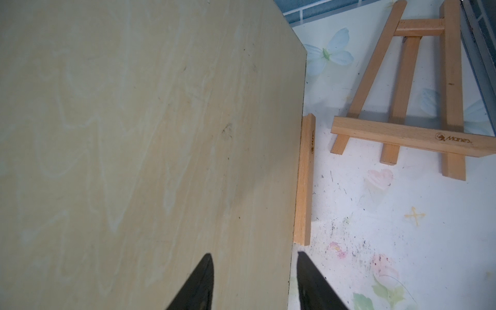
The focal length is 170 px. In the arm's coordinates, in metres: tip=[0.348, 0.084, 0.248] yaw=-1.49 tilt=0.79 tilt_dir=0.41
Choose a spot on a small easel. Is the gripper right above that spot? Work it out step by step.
Small easel: at (424, 138)
Spot straight below the gripper: (287, 231)
Gap right in the picture ≈ 0.192 m
Gap up in the picture ≈ 0.121 m
Picture right, in the arm's axes = (cos(yaw), sin(yaw)) = (cos(-1.49), sin(-1.49)) = (0.081, -0.997)
Picture up, in the arm's axes = (-sin(yaw), cos(yaw)) = (0.997, 0.081)
Move = gap right * picture right + gap up * picture up = 0.192 * (0.081, -0.997) + 0.121 * (0.997, 0.081) = (0.136, -0.182) m
New position = tip + move = (0.348, 0.084) + (0.136, -0.182) = (0.484, -0.098) m
Length of the move = sqrt(0.136^2 + (-0.182)^2) = 0.227 m
Lined up (within 0.02 m)? 0.227 >= 0.02, so no
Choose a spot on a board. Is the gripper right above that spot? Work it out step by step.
Board: at (152, 106)
Spot straight below the gripper: (287, 231)
Gap right in the picture ≈ -0.070 m
Gap up in the picture ≈ 0.092 m
Picture right, in the arm's axes = (cos(yaw), sin(yaw)) = (cos(-1.49), sin(-1.49)) = (0.081, -0.997)
Picture up, in the arm's axes = (-sin(yaw), cos(yaw)) = (0.997, 0.081)
Move = gap right * picture right + gap up * picture up = -0.070 * (0.081, -0.997) + 0.092 * (0.997, 0.081) = (0.086, 0.077) m
New position = tip + move = (0.348, 0.084) + (0.086, 0.077) = (0.434, 0.161) m
Length of the move = sqrt(0.086^2 + 0.077^2) = 0.115 m
Lined up (within 0.02 m)? 0.115 >= 0.02, so no
